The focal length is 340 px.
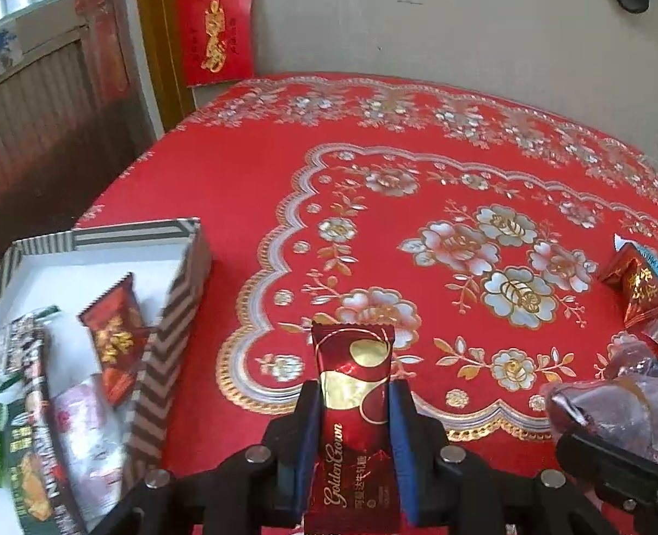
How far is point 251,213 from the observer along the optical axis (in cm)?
26.4

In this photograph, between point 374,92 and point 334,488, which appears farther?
point 374,92

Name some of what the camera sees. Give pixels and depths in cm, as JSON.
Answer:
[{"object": "red Golden Crown snack bar", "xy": [353, 419], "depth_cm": 10.5}, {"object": "table", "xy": [467, 147], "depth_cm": 35.0}, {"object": "striped box", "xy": [179, 305], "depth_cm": 17.4}]

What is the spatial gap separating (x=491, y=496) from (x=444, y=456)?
18 millimetres

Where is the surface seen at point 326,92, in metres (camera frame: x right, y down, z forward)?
(-0.007, -0.272, 0.469)

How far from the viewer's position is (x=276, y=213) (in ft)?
0.865

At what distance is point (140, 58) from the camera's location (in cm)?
49.2

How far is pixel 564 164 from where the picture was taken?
34.7cm

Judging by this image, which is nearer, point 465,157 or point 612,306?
point 612,306

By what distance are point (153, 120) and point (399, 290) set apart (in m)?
0.666

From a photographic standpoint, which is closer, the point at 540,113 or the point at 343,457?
the point at 343,457

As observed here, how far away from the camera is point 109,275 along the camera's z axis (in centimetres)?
22.2

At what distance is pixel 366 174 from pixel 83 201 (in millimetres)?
517

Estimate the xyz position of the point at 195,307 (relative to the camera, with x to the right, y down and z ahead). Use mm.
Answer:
(-84, 23, 196)

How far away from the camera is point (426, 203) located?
27.0cm

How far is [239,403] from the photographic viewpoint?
0.160 meters

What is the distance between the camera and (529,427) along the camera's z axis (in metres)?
0.143

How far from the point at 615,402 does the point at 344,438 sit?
102 mm
